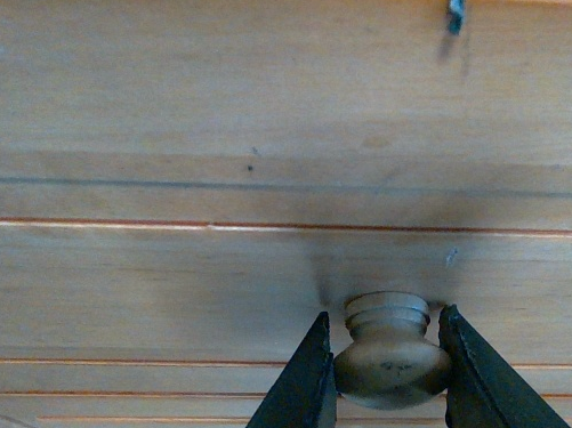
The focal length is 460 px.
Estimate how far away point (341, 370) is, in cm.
8.7
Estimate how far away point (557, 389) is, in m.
0.148
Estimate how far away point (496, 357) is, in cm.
7.9
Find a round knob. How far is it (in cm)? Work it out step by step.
Location: (393, 363)
Opposite edges: (393, 291), (393, 409)
Size in pixels = 409 − 291 = 118 px
Physical size ≈ 2.3 cm
Distance from the camera = focal length × physical size ÷ size in pixels = 460 × 2.3 ÷ 118 = 9.0 cm
